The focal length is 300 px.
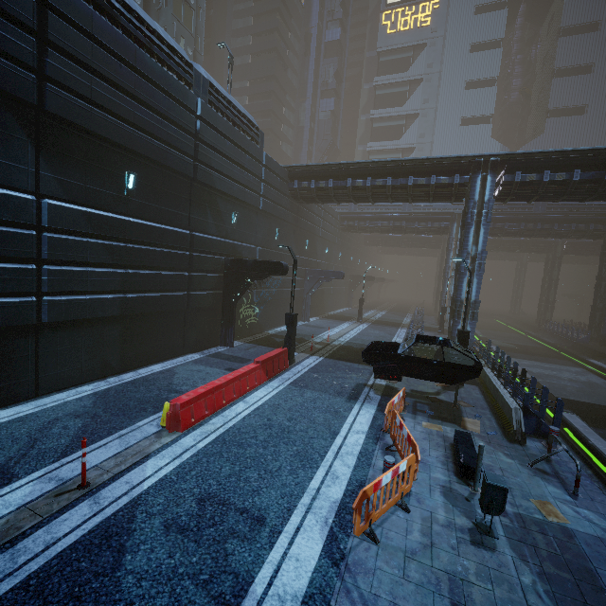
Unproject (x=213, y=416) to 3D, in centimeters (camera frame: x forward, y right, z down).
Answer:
(905, -267, 338)

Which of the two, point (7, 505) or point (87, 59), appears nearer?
point (7, 505)

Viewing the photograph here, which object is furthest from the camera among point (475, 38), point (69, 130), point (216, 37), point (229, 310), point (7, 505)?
point (475, 38)

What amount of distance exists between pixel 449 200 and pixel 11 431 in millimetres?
23658

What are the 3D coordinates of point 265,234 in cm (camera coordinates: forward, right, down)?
(2084, -257, -472)

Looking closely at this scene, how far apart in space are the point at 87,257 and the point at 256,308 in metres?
11.7

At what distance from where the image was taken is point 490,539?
212 inches

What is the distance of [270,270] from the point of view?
613 inches

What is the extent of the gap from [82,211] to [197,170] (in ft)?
19.1

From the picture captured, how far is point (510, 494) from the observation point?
21.7 ft

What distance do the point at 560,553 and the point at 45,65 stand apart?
52.8ft

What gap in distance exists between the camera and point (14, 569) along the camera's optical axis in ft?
13.8

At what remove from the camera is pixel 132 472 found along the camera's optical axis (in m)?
6.36

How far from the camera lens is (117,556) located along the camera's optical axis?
4520 millimetres

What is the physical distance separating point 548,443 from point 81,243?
14983mm

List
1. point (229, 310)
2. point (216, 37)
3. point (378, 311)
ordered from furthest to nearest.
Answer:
point (216, 37)
point (378, 311)
point (229, 310)

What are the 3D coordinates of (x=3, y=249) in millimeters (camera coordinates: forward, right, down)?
(7918, -7831, -1398)

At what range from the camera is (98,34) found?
9438 mm

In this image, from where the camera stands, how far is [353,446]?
8008mm

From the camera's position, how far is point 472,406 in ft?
37.1

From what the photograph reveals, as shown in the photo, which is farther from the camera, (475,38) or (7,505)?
(475,38)

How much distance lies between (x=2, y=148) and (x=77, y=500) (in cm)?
875
